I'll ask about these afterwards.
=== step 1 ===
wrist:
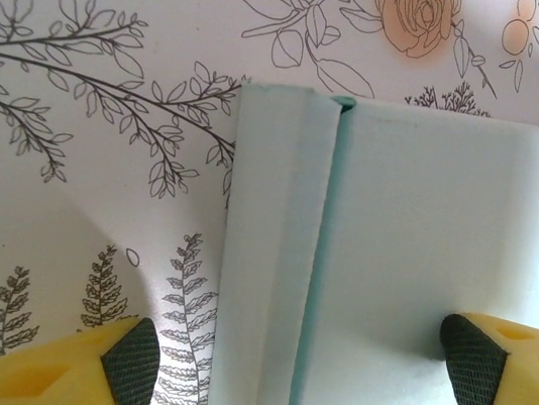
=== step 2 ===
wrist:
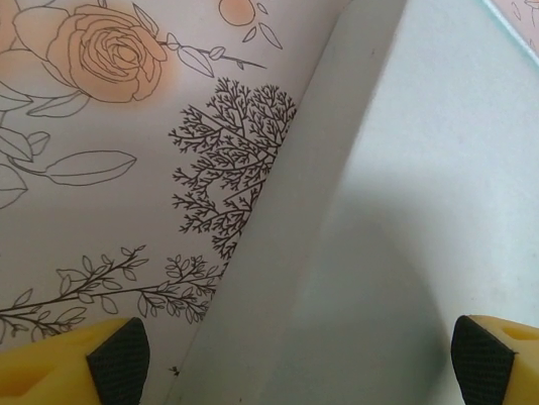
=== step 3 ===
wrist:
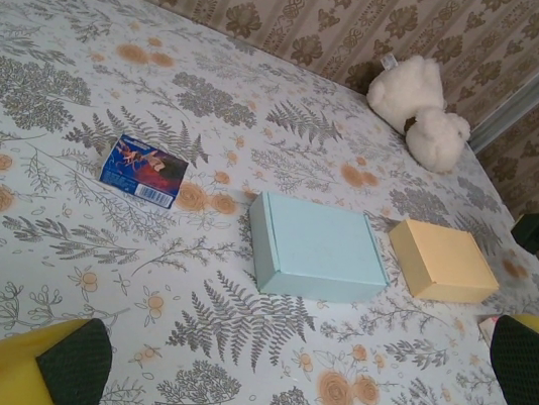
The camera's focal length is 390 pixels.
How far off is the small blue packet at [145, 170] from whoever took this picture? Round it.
approximately 40 cm
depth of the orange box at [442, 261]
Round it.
approximately 53 cm
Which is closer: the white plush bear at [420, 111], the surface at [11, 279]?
the surface at [11, 279]
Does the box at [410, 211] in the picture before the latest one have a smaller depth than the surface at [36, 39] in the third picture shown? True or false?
true
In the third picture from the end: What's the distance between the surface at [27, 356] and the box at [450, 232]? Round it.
approximately 9 cm
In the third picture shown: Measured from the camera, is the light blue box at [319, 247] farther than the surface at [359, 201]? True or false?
false
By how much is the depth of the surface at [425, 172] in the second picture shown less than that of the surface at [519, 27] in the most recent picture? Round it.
69 cm
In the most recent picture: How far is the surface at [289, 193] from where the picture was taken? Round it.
approximately 53 cm
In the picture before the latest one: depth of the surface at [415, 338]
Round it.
approximately 9 cm
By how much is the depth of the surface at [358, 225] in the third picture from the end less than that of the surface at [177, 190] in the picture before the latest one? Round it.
3 cm
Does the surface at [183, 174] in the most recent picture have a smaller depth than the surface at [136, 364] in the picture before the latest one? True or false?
false
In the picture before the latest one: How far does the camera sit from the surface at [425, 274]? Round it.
approximately 9 cm
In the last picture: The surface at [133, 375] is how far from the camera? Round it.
approximately 31 cm
